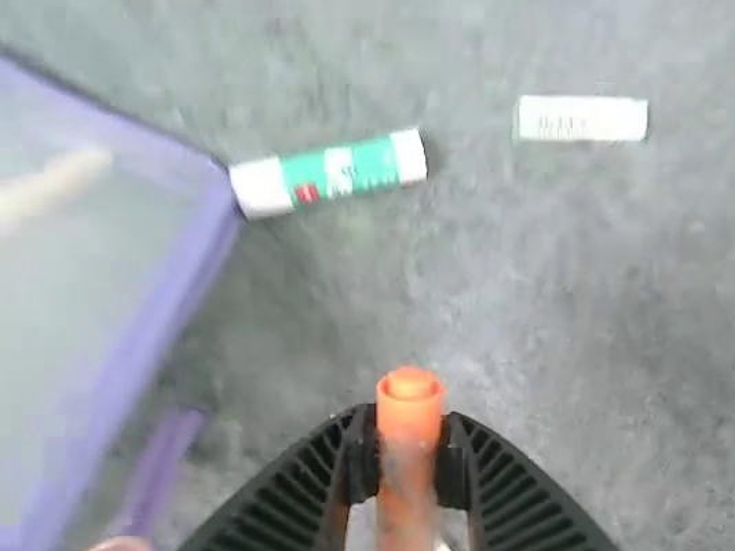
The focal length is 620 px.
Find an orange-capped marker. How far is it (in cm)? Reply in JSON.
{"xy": [406, 548], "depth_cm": 13.5}
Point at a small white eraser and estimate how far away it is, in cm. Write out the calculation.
Pixel: (581, 119)
Edge pixels: (514, 119), (648, 119)
Size in the image = 648 - 514 = 134 px
Real size ≈ 6.9 cm
Depth = focal length · real size / size in the image = 620 · 6.9 / 134 = 31.9 cm
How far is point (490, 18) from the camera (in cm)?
30.4
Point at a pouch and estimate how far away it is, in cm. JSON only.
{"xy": [83, 300], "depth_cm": 27.3}
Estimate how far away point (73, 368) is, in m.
0.269
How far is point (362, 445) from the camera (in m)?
0.118
